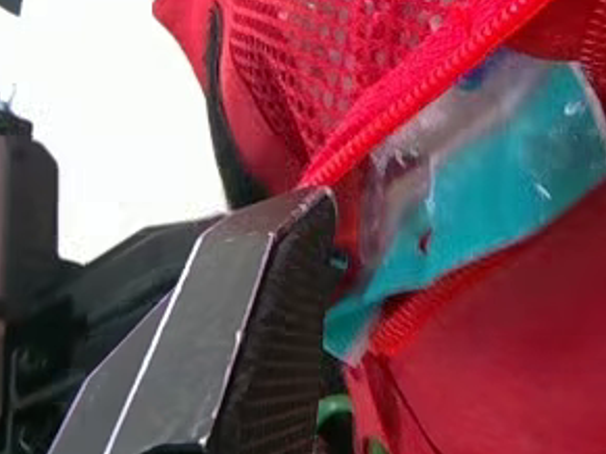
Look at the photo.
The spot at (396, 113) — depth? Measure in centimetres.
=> Maybe 10.4 centimetres.
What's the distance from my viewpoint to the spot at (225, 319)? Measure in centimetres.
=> It's roughly 7.0 centimetres from the lens.
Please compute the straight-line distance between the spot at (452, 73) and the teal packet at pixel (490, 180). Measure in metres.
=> I get 0.017 metres.
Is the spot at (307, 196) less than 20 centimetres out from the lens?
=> yes
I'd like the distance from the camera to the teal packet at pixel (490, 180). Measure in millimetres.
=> The depth is 104 millimetres.
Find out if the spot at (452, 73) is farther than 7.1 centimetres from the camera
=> yes
